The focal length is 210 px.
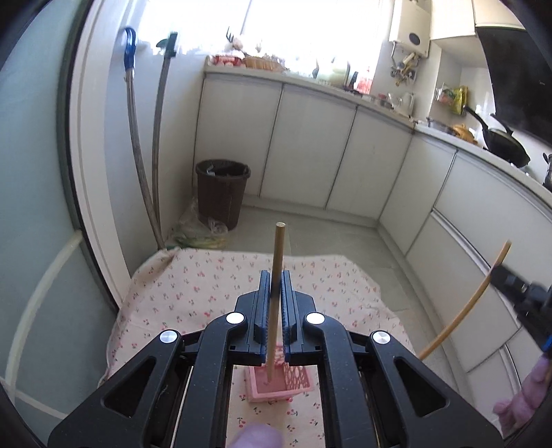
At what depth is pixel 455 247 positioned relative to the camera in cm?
67.3

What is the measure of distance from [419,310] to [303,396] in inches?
33.83

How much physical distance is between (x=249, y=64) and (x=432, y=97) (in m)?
1.320

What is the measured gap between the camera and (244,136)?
1.022m

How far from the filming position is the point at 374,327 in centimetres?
41.1

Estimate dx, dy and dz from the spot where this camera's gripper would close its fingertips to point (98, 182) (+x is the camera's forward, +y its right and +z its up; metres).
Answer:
(0.101, -0.267, 0.099)

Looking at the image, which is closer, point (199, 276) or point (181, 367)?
point (181, 367)

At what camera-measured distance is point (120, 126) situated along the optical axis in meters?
0.370

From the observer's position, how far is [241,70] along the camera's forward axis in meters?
0.825

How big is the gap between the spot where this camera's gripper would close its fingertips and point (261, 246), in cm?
87.7

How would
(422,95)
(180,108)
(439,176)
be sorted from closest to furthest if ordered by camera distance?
(180,108) < (439,176) < (422,95)

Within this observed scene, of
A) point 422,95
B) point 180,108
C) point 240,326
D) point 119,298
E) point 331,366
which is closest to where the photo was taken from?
point 331,366

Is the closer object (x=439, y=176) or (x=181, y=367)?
(x=181, y=367)

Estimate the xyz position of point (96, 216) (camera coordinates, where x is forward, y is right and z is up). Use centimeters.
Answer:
(24.0, -27.4, 1.4)

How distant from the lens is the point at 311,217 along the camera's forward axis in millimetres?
1322

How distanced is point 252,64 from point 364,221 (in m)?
1.184

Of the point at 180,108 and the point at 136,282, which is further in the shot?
the point at 180,108

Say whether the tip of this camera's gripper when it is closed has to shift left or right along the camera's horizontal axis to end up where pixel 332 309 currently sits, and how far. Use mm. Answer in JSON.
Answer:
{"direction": "right", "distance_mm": 125}

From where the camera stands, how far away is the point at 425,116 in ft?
3.771

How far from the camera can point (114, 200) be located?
1.402ft

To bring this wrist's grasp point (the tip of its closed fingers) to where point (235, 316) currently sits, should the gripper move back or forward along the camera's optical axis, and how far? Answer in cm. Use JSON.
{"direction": "back", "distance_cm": 4.8}

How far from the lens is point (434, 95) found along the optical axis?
39.99 inches

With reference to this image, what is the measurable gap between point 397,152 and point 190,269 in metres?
1.231

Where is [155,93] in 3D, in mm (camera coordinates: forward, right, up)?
(482, -371, 405)

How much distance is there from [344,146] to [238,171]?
1.912 feet

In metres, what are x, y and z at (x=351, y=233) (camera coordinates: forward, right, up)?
(1.285, 0.477, -0.053)

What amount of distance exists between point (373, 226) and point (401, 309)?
0.689m
